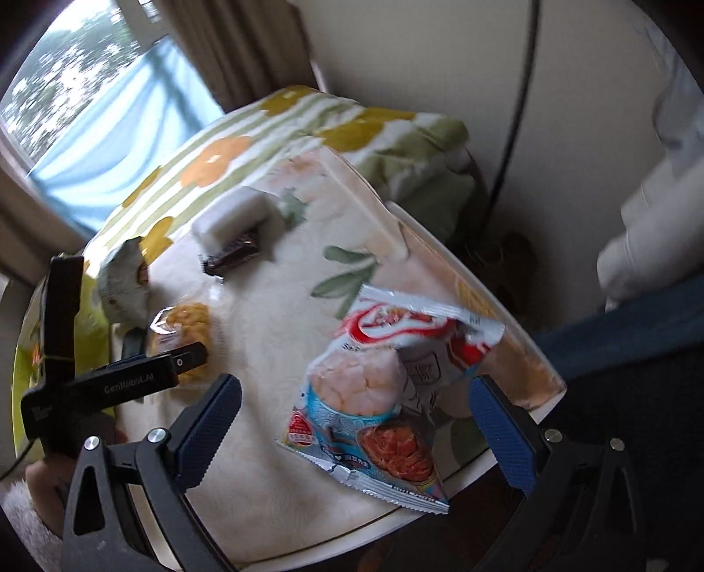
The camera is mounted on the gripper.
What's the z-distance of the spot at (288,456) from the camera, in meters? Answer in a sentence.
It's 0.176m away.
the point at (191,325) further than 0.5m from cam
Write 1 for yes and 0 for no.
0
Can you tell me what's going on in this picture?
A gripper with dark blue pads is held open around a shiny snack bag on a table, with other small packets nearby and a flowered, striped fabric by a window.
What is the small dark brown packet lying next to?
A white, rounded object
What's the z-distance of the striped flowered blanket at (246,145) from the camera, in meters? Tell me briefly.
Approximately 0.743m.
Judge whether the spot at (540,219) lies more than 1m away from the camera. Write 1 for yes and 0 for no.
0
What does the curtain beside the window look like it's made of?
Brown fabric
